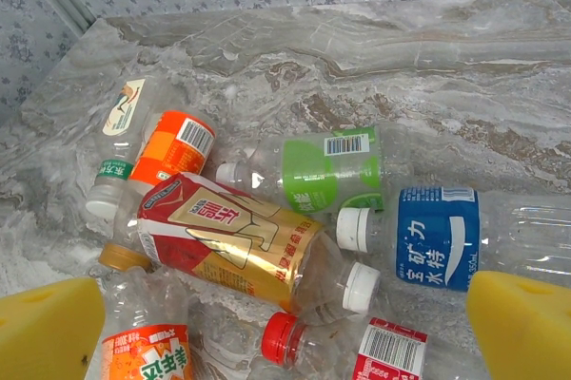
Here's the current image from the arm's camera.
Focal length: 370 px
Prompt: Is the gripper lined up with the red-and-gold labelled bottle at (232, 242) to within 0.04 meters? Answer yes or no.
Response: No

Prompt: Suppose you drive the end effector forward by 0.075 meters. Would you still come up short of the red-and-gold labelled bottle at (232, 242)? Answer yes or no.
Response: Yes

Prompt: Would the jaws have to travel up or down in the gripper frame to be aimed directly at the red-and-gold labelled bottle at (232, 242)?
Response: Down

